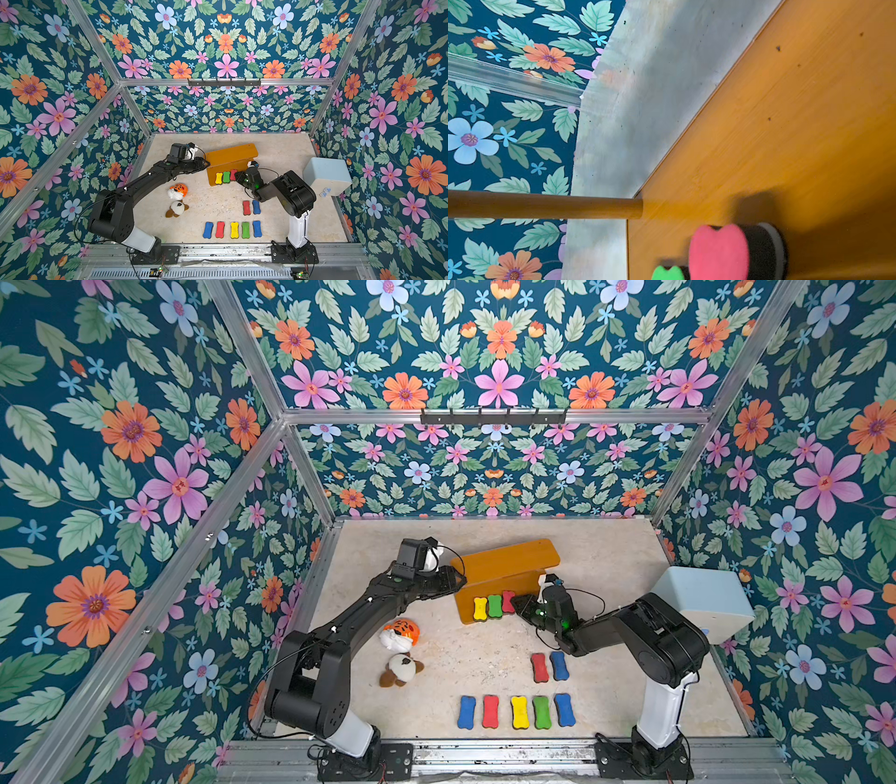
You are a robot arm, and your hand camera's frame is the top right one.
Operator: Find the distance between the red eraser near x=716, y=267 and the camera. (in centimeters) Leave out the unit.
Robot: 10.0
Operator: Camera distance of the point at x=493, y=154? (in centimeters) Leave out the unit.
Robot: 71.2
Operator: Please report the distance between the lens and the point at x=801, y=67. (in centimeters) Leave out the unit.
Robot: 10.8
